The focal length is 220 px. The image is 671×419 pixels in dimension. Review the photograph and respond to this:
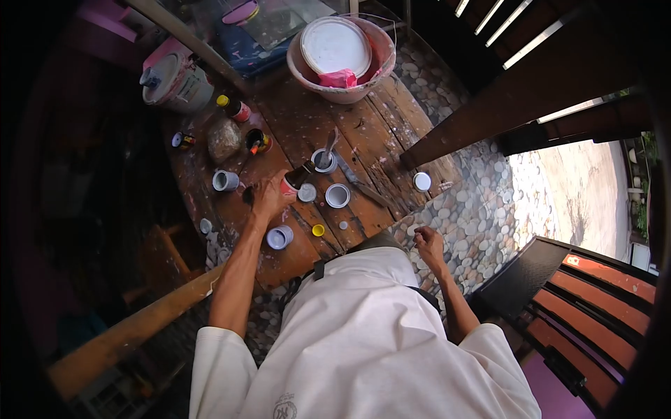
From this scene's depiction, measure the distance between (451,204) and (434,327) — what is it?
111.4 cm

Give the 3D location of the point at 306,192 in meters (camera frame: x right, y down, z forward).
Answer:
(-0.080, -0.059, 0.561)

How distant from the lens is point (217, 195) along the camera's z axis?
0.59 meters

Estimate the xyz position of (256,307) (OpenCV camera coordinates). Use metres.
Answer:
(-0.586, 0.680, 1.397)

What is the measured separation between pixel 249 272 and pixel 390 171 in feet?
1.38

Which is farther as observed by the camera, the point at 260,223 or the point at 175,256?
the point at 175,256

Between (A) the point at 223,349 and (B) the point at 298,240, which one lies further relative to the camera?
(B) the point at 298,240

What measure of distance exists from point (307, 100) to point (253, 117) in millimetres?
174

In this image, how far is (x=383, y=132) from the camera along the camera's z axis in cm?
53.9

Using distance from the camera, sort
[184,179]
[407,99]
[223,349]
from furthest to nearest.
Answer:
[184,179] → [407,99] → [223,349]

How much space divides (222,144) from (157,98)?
0.889 feet

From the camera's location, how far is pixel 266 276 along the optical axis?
600mm

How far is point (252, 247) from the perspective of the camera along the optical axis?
1.164 feet

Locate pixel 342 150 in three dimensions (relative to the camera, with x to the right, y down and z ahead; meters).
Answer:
(0.015, -0.169, 0.553)

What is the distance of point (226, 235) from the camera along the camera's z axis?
0.60 meters

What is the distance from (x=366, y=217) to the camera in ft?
1.83

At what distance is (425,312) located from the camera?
32.3 centimetres

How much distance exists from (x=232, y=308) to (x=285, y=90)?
57.5cm

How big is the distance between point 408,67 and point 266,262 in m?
1.47

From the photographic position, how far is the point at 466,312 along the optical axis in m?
0.36

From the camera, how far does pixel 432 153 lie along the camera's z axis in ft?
1.12

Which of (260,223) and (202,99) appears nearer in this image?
(260,223)

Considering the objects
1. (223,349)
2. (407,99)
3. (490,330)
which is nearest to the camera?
(223,349)
